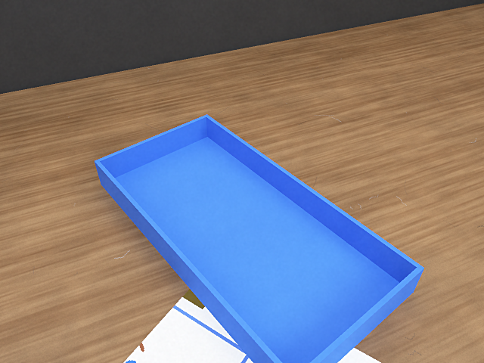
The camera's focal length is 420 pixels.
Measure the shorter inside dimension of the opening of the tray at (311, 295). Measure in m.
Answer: about 0.114 meters
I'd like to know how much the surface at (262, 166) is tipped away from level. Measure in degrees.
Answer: about 90°
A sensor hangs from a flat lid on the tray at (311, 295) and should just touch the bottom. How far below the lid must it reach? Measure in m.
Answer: about 0.024 meters
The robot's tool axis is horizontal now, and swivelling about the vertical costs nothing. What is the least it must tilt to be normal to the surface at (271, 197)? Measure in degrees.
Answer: about 90°
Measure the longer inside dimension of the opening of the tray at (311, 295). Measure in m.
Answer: about 0.240 meters
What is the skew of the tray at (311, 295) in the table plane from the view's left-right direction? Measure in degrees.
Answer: about 51°
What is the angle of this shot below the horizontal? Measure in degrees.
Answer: about 41°
